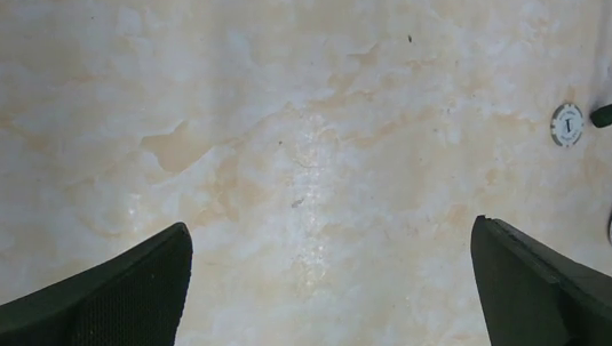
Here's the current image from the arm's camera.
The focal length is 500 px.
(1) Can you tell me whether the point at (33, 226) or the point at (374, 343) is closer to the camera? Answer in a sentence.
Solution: I'd say the point at (33, 226).
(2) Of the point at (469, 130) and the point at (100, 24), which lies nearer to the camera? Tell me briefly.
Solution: The point at (100, 24), it seems.
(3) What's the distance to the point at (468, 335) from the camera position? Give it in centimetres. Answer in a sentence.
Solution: That's 43.3cm.
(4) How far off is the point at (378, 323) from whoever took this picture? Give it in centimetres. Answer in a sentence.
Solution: The point at (378, 323) sits about 39.4cm away.
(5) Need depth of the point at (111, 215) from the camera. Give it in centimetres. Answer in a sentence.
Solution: The camera is 30.8cm from the point at (111, 215).
